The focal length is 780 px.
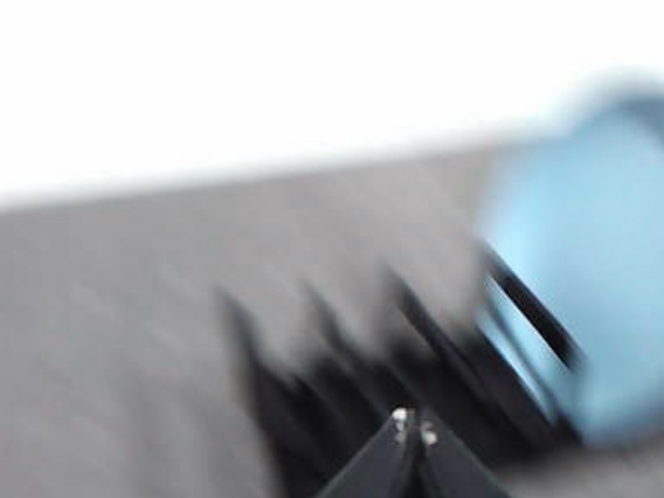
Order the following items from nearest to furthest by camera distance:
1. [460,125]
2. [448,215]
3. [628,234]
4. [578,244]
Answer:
[628,234] < [578,244] < [448,215] < [460,125]

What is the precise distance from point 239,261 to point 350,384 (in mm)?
222

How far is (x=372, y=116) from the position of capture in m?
0.831

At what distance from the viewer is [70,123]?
0.754 m

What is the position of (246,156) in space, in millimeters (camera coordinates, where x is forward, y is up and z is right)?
(815, 94, -86)

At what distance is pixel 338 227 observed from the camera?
0.726 meters

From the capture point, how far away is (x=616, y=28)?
2.791 ft

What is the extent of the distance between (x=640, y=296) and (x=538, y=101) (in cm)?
46.8

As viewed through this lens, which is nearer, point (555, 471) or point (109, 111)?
point (555, 471)

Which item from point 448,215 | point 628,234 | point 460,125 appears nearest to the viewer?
point 628,234

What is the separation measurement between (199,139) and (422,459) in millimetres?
713

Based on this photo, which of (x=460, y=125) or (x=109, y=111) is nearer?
(x=109, y=111)

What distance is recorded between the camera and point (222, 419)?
0.504 m

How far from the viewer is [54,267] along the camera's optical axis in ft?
2.241

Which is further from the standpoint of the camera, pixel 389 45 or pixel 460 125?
pixel 460 125

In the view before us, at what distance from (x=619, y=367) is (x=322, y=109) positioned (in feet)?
1.507

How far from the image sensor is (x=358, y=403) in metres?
0.477

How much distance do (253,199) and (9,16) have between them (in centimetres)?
25.3

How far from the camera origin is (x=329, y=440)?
17.62 inches

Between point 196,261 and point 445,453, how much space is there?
585 millimetres

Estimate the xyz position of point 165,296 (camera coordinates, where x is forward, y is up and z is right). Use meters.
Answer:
(0.636, -0.038, -0.131)

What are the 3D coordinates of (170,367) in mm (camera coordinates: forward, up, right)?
(555, -82, -111)

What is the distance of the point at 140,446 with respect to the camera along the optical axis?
486mm
